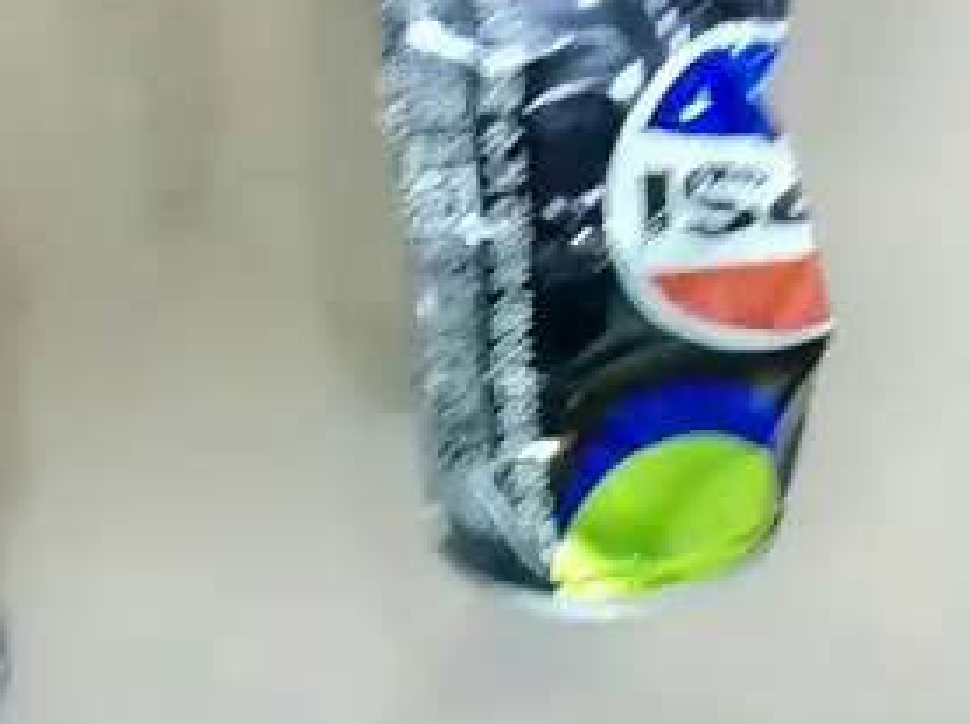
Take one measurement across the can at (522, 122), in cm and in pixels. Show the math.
Physical size ≈ 4.3 cm
Edges: (383, 128), (775, 113)
Apparent size = √((775 - 383)² + (128 - 113)²) = 392 px
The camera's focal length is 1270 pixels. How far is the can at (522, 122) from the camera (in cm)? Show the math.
Depth = focal length · physical size / apparent size = 1270 · 4.3 / 392 = 13.9 cm
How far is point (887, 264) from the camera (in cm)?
19.0
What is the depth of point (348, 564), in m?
0.210
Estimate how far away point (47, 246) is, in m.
0.177
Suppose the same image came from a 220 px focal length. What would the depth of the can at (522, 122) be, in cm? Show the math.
Depth = focal length · physical size / apparent size = 220 · 4.3 / 392 = 2.4 cm
